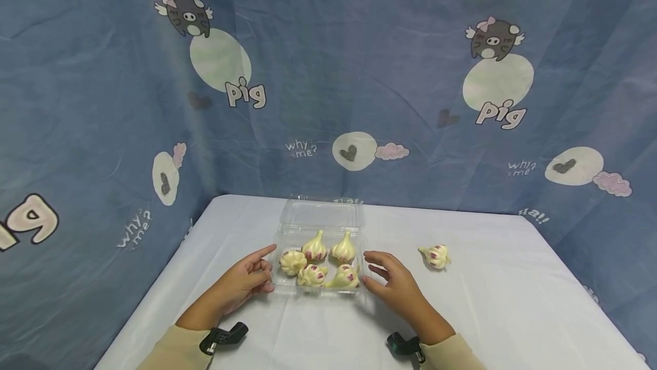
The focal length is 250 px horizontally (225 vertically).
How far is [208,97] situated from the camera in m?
0.60

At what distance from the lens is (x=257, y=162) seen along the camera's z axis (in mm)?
710

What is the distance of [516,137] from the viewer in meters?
0.63

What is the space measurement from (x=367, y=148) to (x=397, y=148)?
81 mm

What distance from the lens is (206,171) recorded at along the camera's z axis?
729 mm

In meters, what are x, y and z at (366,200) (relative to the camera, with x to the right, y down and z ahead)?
(0.093, 0.055, 0.784)

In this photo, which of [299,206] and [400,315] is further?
[299,206]

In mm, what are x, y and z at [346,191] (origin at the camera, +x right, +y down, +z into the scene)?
(29, 22, 766)

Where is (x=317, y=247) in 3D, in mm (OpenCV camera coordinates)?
(-46, 165, 583)

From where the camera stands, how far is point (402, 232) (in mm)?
698

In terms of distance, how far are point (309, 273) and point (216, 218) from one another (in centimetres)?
35.1

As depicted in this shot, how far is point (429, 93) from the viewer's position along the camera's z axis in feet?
1.88

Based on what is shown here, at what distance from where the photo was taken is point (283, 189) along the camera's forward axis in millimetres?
758

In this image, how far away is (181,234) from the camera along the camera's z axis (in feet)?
2.04

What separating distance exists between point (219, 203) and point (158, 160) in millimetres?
260

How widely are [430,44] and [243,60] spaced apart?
39.6cm

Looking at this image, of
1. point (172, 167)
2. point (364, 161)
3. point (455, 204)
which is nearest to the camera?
point (172, 167)

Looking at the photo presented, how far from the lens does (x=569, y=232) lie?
0.71 m

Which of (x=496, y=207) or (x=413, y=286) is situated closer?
(x=413, y=286)

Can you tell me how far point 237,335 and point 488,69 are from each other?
0.76 m

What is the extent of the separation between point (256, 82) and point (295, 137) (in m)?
0.17

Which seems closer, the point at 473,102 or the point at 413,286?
the point at 413,286

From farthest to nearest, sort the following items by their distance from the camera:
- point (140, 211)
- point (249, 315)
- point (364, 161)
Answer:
1. point (364, 161)
2. point (249, 315)
3. point (140, 211)
